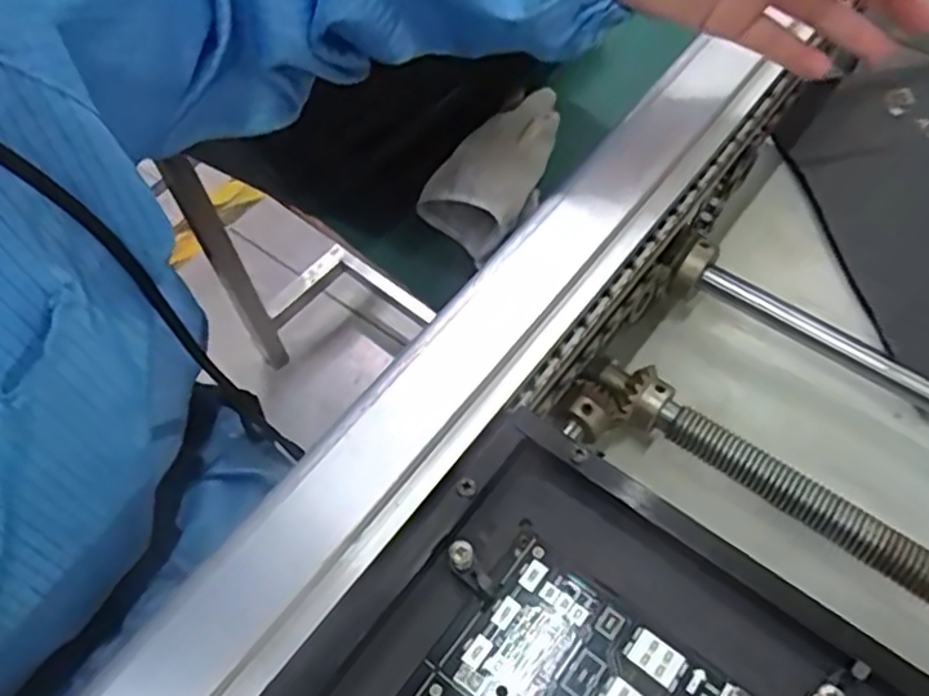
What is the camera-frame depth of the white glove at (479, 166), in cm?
53.1
